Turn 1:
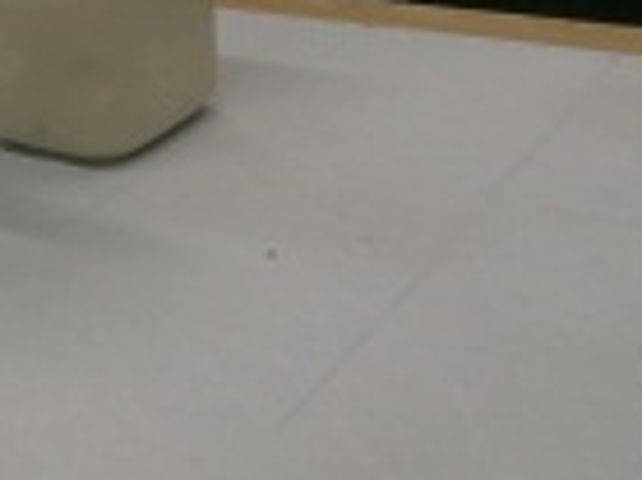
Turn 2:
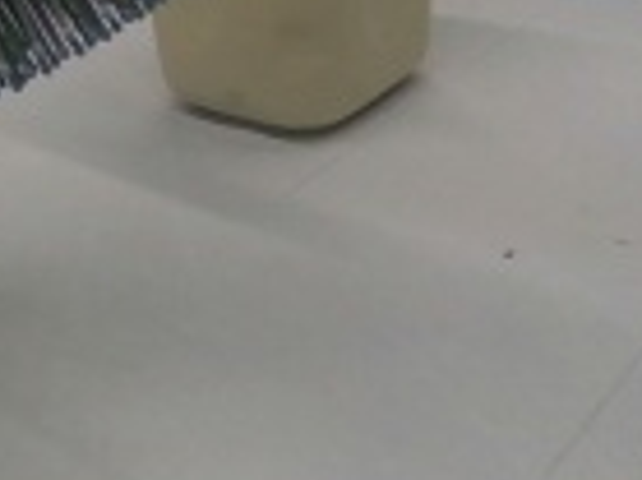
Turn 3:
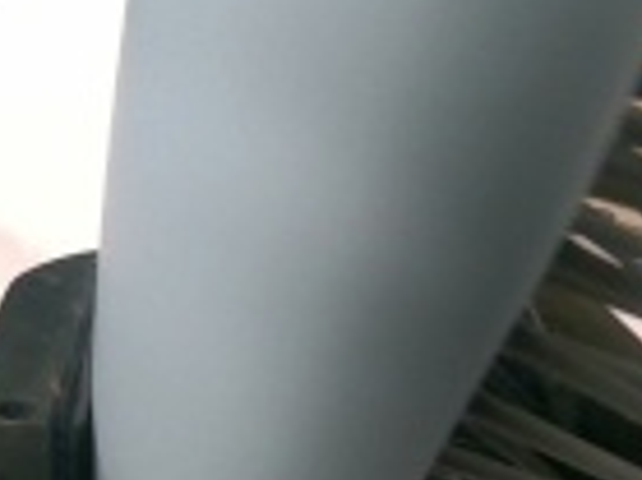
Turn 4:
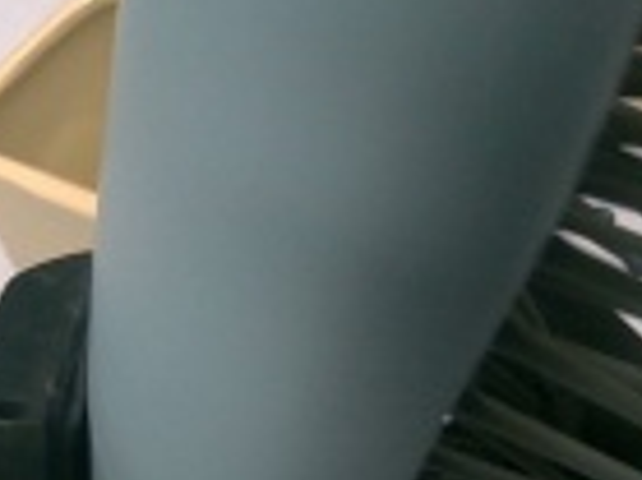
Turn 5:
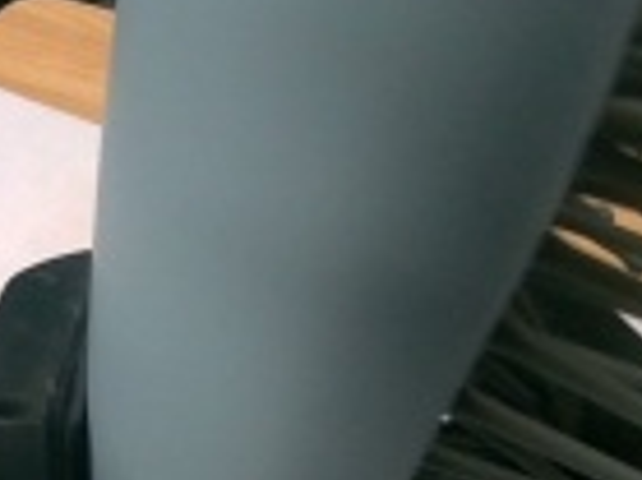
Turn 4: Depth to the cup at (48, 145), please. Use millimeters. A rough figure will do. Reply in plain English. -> It's roughly 288 millimetres from the lens.
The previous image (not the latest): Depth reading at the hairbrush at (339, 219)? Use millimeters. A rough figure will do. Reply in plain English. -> 53 millimetres from the camera.
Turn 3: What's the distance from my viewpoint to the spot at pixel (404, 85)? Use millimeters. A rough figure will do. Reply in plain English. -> Its depth is about 50 millimetres.
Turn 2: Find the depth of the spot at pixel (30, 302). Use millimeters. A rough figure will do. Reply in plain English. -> 272 millimetres or so.
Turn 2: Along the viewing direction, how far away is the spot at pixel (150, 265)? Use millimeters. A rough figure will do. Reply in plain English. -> It's 286 millimetres away.
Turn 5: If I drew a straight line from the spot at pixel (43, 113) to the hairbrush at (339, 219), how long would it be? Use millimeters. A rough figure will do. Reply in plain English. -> The distance is about 480 millimetres.
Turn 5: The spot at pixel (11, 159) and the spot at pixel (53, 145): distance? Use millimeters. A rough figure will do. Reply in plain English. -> Looks like 22 millimetres.
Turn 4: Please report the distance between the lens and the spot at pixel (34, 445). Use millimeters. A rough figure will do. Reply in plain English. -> I'd estimate 74 millimetres.
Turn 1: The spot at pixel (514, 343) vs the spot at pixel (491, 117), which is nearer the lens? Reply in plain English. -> The nearer one is the spot at pixel (514, 343).
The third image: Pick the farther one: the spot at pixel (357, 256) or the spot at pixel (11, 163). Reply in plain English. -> The spot at pixel (11, 163) lies farther out.
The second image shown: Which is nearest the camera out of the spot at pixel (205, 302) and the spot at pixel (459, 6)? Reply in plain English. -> The spot at pixel (205, 302) sits closer.
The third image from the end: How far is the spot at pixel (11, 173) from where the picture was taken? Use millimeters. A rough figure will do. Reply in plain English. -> Close to 393 millimetres.
